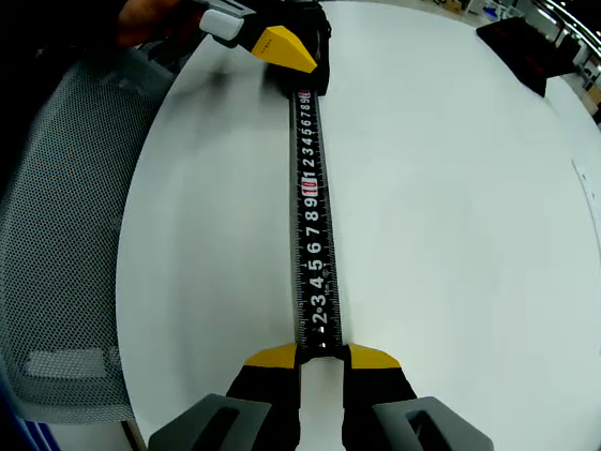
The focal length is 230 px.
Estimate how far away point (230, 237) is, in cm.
14.5
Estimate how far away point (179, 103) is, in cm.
19.0
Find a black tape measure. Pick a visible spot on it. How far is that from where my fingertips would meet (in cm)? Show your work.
Where the fingertips would meet: at (329, 335), depth ~ 12.5 cm
Black tape measure: at (318, 320), depth ~ 11.1 cm
Forward = object depth - fingertip depth = 11.1 - 12.5 = -1.4 cm
Right of the fingertips ~ -0.6 cm
Down from the fingertips ~ -1.6 cm
Distance = sqrt(forward**2 + right**2 + down**2) = sqrt((-1.4)**2 + (-0.6)**2 + (-1.6)**2) = 2.2 cm
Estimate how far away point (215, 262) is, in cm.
14.1
